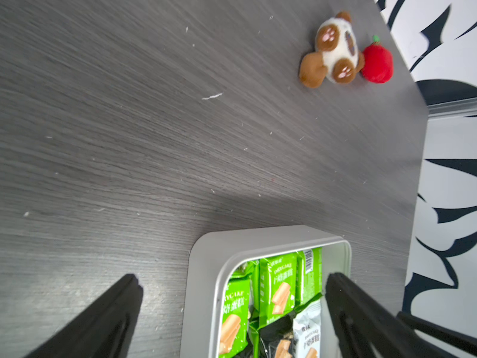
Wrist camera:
Left of the end effector or right of it, where's the brown-and-white plush toy?
right
How much should the end effector move right or left, up or down, and forward or back to get to the red plush apple?
Head 25.7 centimeters to the right, 8.4 centimeters up and 31.4 centimeters forward.
Project the fingertip-to-brown-and-white plush toy vector onto the approach axis: how long is it?
Something like 23.1 centimeters.
For the brown-and-white plush toy, give the up-or-down offset from the gripper's boresight in the wrist image.
About 9.3 centimeters up.
